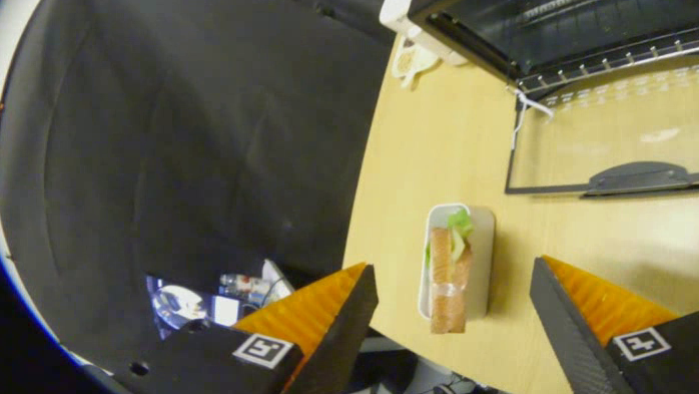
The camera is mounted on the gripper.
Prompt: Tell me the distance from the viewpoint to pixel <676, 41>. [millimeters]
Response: 135 millimeters.

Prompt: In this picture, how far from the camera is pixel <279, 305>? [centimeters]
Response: 11.9 centimeters.

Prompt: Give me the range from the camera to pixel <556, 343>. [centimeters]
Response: 9.3 centimeters.

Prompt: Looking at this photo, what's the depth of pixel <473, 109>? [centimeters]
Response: 42.3 centimeters.

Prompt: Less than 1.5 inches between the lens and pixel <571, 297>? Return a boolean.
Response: False

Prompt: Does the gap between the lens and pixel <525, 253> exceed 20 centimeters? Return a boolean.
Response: True

